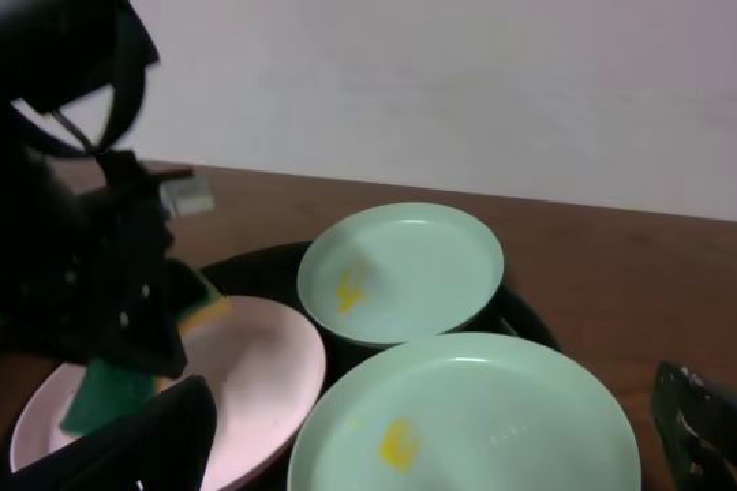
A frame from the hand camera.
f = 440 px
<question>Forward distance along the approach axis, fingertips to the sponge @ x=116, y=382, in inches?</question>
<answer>roughly 3.8 inches</answer>
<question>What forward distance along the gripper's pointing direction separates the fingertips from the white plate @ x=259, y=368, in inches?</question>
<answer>roughly 7.4 inches</answer>
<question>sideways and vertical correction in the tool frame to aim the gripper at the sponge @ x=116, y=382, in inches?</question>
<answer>left: 5.9 inches / down: 3.2 inches</answer>
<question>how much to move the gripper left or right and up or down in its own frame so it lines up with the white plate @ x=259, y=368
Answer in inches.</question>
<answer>left: 4.7 inches / down: 5.9 inches</answer>
